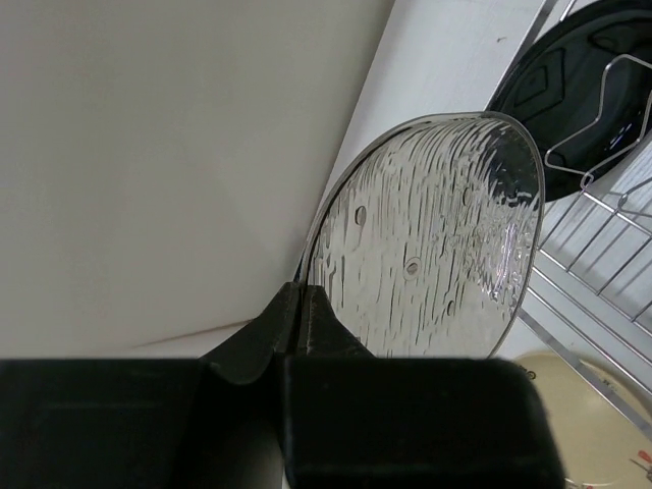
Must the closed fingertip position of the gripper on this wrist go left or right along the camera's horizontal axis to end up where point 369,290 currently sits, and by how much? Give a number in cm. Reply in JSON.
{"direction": "right", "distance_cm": 2.7}

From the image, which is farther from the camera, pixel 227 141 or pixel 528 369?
pixel 227 141

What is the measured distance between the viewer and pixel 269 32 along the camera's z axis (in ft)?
1.50

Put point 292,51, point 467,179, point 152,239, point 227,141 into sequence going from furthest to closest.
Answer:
point 152,239 → point 227,141 → point 292,51 → point 467,179

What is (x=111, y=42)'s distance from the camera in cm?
38.1

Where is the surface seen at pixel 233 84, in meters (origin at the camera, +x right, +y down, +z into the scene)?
(-0.100, -0.195, 0.473)

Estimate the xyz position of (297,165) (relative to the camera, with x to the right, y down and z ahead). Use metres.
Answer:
(-0.031, -0.126, 0.607)

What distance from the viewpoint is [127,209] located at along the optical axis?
50.4cm

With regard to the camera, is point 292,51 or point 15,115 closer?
point 15,115

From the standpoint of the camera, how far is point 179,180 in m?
0.52

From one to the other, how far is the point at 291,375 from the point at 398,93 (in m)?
0.53

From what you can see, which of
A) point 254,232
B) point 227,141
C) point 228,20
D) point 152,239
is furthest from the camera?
point 254,232

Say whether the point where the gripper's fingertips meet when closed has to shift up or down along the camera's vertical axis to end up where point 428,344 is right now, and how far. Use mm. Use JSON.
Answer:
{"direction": "down", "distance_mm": 30}

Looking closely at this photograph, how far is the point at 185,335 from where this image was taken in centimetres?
72.4

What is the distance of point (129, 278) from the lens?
1.884ft

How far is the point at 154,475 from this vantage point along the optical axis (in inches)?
1.15

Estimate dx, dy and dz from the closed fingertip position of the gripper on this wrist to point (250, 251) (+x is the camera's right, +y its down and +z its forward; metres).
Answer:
(-0.109, -0.012, 0.523)

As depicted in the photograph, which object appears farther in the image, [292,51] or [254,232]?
[254,232]

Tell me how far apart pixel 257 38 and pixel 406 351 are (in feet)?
1.34

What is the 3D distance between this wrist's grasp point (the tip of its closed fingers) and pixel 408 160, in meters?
0.07

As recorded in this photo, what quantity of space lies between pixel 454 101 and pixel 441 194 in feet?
1.07

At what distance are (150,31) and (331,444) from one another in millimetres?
462

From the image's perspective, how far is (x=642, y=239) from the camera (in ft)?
1.05

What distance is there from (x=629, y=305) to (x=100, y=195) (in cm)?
55.0

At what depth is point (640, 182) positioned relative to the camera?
0.32 metres

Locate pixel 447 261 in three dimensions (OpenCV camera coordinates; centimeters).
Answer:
(5.9, 0.6, 18.2)

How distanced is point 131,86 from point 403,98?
31.7 cm
